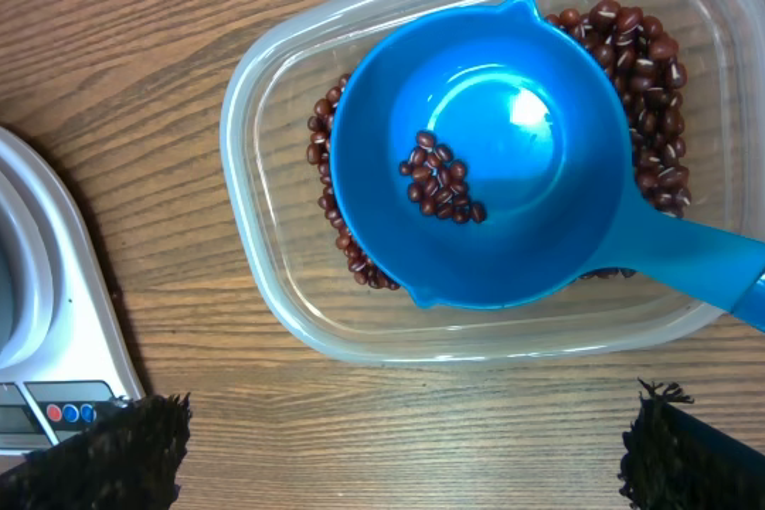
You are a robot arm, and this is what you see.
**Question:** Operator question: how far should I jog the arm left/right and up/down to center on the blue scoop?
(A) right: 22 mm, down: 60 mm (B) right: 22 mm, up: 60 mm (C) left: 22 mm, up: 60 mm (D) left: 22 mm, down: 60 mm
**Answer:** B

**Question:** Follow the gripper's pointing line: does it get within 30 mm of the bowl at (264, 176)?
(A) Yes (B) No
**Answer:** B

**Question:** how far do the fingers have to go forward to get to the scale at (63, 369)
(A) 206 mm (B) 101 mm (C) 71 mm (D) 144 mm
**Answer:** D

**Question:** Left/right offset of the scale with respect to the end effector?
(A) left: 209 mm (B) right: 209 mm
**Answer:** A

